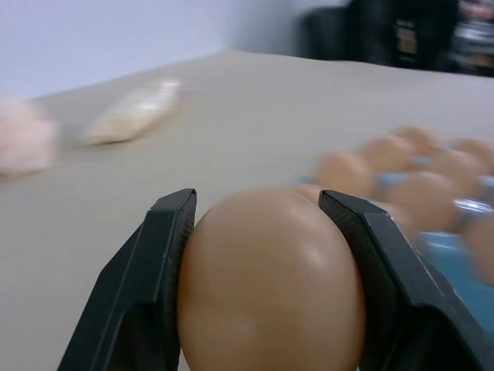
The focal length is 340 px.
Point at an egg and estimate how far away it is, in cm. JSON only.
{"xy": [272, 302], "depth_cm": 6.2}
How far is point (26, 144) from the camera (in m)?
0.333
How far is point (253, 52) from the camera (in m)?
0.948
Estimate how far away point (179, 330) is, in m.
0.069
